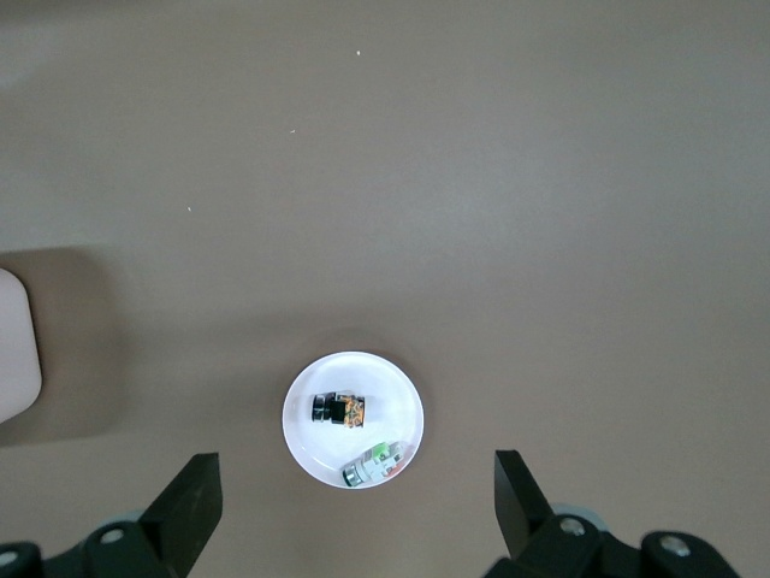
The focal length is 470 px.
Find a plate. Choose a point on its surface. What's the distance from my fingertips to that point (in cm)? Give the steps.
Where the fingertips would meet: pixel (356, 460), depth ≈ 16.4 cm
Plate: pixel (321, 446), depth ≈ 62.3 cm
Forward = object depth - fingertip depth = 62.3 - 16.4 = 45.9 cm
Right of the fingertips ≈ -7.7 cm
Down from the fingertips ≈ 14.8 cm
Total distance = √(forward² + right² + down²) = √(45.9² + (-7.7)² + 14.8²) = 48.8 cm
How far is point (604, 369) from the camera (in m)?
0.614
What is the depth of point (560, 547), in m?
0.097
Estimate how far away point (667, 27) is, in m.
0.579
